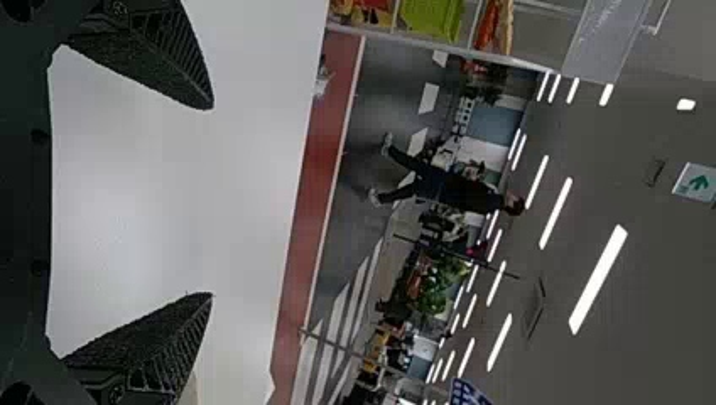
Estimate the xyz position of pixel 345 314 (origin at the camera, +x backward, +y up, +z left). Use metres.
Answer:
(-5.679, -1.770, 0.201)

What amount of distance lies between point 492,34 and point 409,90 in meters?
4.20

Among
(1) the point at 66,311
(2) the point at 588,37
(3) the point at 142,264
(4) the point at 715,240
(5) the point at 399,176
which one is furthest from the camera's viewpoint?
(5) the point at 399,176

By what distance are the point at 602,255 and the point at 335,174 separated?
10.066 feet

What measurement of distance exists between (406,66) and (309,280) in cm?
294.7

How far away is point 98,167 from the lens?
238 mm

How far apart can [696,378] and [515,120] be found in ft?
43.41

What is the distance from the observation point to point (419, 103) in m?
6.41

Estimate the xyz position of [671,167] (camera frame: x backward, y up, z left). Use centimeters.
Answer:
(-317.7, 29.1, -274.8)

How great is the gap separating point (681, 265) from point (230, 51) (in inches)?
137.89

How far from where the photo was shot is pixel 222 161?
360 mm

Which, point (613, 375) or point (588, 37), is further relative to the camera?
point (613, 375)

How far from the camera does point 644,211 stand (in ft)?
11.16

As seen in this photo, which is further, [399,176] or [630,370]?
[399,176]

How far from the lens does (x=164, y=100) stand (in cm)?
27.2

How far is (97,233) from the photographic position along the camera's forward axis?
252mm

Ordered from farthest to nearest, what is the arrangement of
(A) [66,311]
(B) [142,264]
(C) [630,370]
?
(C) [630,370]
(B) [142,264]
(A) [66,311]

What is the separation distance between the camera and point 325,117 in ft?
9.40

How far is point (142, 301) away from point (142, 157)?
0.425 ft

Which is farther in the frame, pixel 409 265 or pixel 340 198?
pixel 409 265

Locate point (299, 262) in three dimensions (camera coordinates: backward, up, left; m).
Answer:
(-3.359, -0.565, 0.537)

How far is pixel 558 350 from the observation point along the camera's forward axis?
4.33 m

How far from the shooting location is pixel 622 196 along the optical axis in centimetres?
392.2
